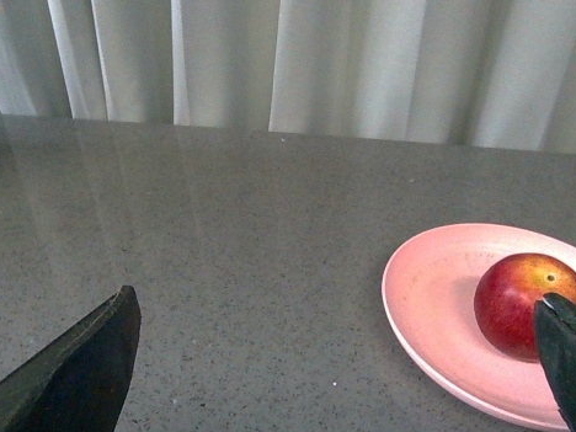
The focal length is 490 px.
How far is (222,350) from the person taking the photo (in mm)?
396

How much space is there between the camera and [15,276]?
18.58 inches

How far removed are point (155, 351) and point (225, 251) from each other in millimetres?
138

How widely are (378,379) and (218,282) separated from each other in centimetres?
17.4

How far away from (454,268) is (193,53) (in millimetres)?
455

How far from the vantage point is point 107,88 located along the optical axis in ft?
2.42

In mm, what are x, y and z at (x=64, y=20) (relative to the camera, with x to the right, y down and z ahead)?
(-316, -276, 682)

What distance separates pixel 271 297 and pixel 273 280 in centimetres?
2.4

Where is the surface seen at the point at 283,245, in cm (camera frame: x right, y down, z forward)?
(-0.4, 3.1, 51.5)

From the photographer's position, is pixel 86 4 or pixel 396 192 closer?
pixel 396 192

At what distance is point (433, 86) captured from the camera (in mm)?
674

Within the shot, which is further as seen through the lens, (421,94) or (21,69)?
(21,69)

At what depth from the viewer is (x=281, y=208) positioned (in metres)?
0.58

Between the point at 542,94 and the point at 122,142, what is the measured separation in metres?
0.60

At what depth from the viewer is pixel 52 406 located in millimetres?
71

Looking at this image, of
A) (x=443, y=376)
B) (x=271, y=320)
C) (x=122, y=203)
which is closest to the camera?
(x=443, y=376)

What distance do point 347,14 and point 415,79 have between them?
0.418 ft

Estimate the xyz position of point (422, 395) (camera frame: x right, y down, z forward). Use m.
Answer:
(0.098, 0.131, 0.360)

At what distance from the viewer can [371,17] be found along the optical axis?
2.112 feet

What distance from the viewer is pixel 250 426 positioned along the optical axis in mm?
339

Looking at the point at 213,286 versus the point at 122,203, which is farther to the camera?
the point at 122,203

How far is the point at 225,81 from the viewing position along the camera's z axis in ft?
2.36

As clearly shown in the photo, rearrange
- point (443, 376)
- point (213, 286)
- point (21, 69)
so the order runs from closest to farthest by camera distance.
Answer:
point (443, 376) < point (213, 286) < point (21, 69)
